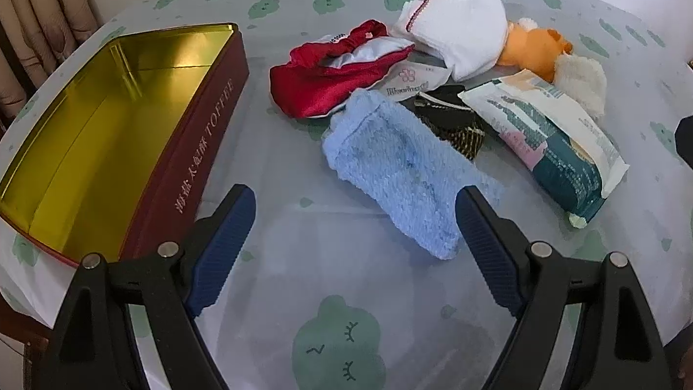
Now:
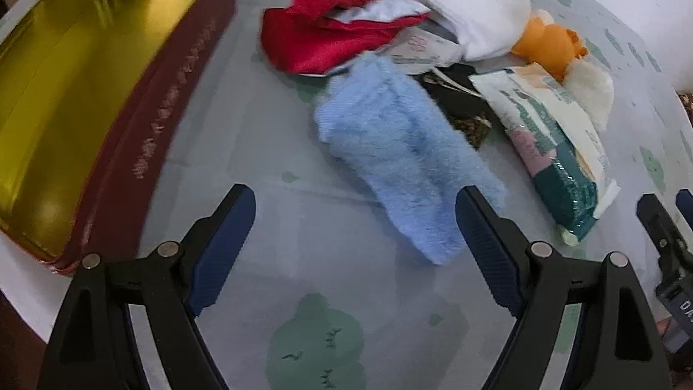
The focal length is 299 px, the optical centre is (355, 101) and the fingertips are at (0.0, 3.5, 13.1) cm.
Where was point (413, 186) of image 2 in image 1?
[408, 192]
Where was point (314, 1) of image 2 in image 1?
[308, 54]
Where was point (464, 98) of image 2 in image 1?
[453, 113]
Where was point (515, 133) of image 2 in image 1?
[507, 135]
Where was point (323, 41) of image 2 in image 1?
[322, 87]
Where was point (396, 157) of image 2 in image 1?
[392, 171]
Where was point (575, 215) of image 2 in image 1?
[578, 199]
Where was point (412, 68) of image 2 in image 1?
[403, 96]
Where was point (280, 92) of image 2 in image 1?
[294, 135]
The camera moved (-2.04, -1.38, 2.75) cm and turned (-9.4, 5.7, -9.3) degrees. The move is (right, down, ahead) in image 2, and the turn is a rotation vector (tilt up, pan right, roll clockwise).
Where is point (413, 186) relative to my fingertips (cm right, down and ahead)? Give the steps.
In image 1: (408, 192)
Lens distortion: small
With the camera's turn undone = (408, 192) rotated by (9.4, -5.7, 9.3) degrees = (366, 145)
Disparity in x = 366 - 413 = -47 px
Pixels from centre = 366 - 355 = 11 px
Depth = (focal length * move right - pixels from centre * move ahead) / disparity = (299 * (-2.04) - 11 * 2.75) / (-47) = (-609.96 - 30.25) / (-47) = -640.21 / (-47) = 13.6 cm
Right of the camera = (x - centre x) * depth / focal length = (413 - 355) * 13.6 / 299 = 2.6 cm
Down from the camera = (y - centre y) * depth / focal length = (186 - 101) * 13.6 / 299 = 3.9 cm
Offset = (right, down, depth) - fingertips = (2.6, 3.9, 13.6) - (0.0, 3.5, 13.1) = (2.6, 0.4, 0.5) cm
Between the fingers? maybe
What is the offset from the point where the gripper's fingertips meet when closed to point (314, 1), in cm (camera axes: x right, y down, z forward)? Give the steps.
In image 1: (308, 54)
Lens distortion: small
With the camera's turn undone = (308, 54) rotated by (9.4, -5.7, 9.3) degrees = (287, -10)
Disparity in x = 287 - 314 = -27 px
Pixels from centre = 287 - 355 = -68 px
Depth = (focal length * move right - pixels from centre * move ahead) / disparity = (299 * (-2.04) - (-68) * 2.75) / (-27) = (-609.96 - (-187)) / (-27) = -422.96 / (-27) = 15.7 cm
Right of the camera: about -2.3 cm
Down from the camera: about -5.5 cm
Offset = (right, down, depth) - fingertips = (-2.3, -5.5, 15.7) - (0.0, 3.5, 13.1) = (-2.3, -9.0, 2.6) cm
Between the fingers? no
